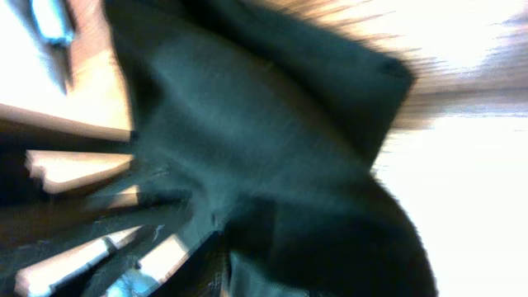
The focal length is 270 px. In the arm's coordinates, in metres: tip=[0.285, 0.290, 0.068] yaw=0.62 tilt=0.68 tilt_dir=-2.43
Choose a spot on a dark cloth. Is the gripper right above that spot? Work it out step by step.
Dark cloth: at (266, 99)
Going straight down, the gripper lands at: (348, 161)
Error right in the image ≈ -0.052 m
Error up in the image ≈ 0.026 m
Image right, in the arm's axes = (cos(yaw), sin(yaw)) = (cos(0.62), sin(0.62)) = (0.814, 0.581)
Image up, in the arm's axes = (-sin(yaw), cos(yaw)) = (-0.581, 0.814)
Move = error right × image right + error up × image up = -0.052 × (0.814, 0.581) + 0.026 × (-0.581, 0.814) = (-0.057, -0.009) m
Target = tip + move = (0.285, 0.290) + (-0.057, -0.009) = (0.228, 0.281) m
Distance to move = √((-0.057)² + (-0.009)²) = 0.058 m
Lined up (within 0.02 m)? 0.058 ≥ 0.02, so no
